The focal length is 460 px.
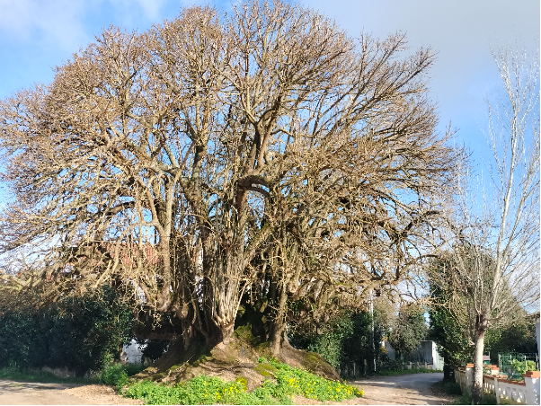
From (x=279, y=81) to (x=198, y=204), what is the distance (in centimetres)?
446

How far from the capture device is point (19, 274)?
39.2 feet

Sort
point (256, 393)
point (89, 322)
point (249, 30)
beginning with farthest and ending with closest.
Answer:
point (89, 322) → point (249, 30) → point (256, 393)

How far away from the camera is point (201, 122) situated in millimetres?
14930

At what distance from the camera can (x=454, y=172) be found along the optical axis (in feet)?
48.1

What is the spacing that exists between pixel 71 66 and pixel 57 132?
2.06m

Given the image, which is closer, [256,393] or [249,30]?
[256,393]

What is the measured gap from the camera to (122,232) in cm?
1151

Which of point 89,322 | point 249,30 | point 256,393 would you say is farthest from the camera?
point 89,322

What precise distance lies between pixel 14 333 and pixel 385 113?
19.6 m

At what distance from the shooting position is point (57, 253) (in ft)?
39.3

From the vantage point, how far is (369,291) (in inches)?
572

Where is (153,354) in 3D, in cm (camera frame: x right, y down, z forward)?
(-527, 681, 2055)

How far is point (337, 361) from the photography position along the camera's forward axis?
2050 centimetres

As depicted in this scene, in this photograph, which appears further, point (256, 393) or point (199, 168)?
point (199, 168)

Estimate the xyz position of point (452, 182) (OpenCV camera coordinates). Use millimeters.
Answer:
(5915, -657, 14852)

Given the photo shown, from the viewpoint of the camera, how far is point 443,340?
648 inches

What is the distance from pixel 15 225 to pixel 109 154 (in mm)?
3007

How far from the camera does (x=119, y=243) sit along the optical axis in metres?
11.4

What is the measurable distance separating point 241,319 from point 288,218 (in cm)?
500

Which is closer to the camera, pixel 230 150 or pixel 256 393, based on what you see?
pixel 256 393

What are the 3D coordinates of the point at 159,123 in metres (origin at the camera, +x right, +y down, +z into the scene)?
(-3.34, -2.39, 13.76)

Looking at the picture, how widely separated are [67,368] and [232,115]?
1401 centimetres
